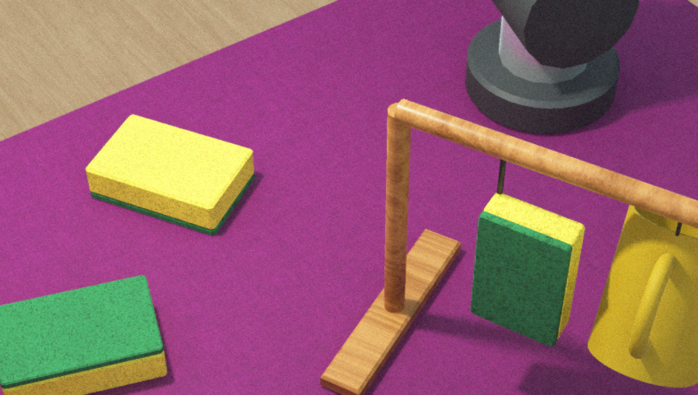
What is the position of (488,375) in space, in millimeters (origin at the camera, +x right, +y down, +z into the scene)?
(96, 123, 895)

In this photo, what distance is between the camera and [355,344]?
0.900 m

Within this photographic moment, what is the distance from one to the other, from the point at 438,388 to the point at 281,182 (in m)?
0.233

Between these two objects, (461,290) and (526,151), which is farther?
(461,290)

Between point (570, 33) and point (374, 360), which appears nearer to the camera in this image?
point (374, 360)

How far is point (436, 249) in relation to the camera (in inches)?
37.94

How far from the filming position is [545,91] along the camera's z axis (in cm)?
105.7

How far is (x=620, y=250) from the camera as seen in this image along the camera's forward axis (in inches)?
30.81

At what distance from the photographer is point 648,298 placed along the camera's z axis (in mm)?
727

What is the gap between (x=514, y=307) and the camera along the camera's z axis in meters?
0.823

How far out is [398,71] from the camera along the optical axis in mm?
1132

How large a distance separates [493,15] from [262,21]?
1.383 meters

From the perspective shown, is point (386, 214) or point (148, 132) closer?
point (386, 214)

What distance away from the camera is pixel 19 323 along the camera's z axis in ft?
2.920

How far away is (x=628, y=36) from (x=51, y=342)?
0.586m

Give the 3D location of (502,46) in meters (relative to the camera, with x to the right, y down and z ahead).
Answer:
(0.127, -0.125, 1.075)

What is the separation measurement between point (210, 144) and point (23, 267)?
0.560ft

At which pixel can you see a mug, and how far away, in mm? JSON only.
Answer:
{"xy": [663, 299], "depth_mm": 759}
